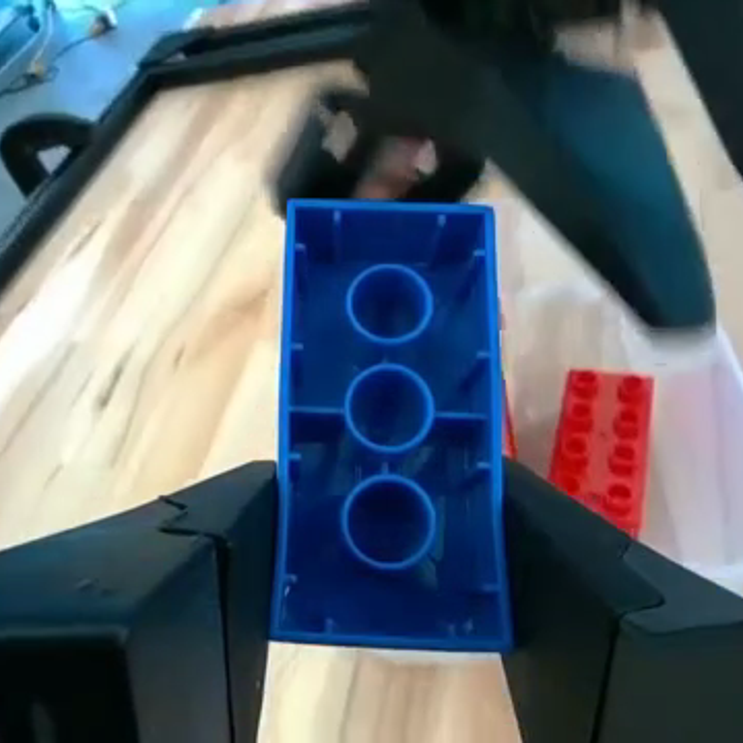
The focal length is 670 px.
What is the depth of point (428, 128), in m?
0.139
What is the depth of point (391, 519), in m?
0.097
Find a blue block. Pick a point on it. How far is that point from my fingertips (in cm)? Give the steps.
Where the fingertips would meet: pixel (372, 495), depth ≈ 11.0 cm
Blue block: pixel (393, 580), depth ≈ 9.5 cm
Forward = object depth - fingertip depth = 9.5 - 11.0 = -1.5 cm
Right of the fingertips ≈ 0.2 cm
Down from the fingertips ≈ 1.0 cm
Total distance = sqrt(forward^2 + right^2 + down^2) = sqrt((-1.5)^2 + 0.2^2 + 1.0^2) = 1.8 cm
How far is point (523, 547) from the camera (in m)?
0.074
